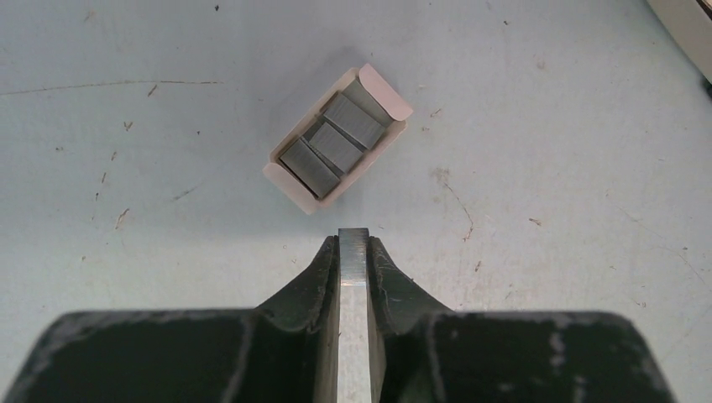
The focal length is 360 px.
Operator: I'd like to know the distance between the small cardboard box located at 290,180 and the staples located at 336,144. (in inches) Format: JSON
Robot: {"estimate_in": 1.1}
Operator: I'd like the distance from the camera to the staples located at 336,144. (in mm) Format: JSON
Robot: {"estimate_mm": 166}
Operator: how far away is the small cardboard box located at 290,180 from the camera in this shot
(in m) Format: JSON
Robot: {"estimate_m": 0.161}
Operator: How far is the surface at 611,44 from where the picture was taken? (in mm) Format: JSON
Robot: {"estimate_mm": 172}
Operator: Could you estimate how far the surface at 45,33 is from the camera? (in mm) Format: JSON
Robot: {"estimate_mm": 151}
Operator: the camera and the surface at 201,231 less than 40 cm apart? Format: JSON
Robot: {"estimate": true}
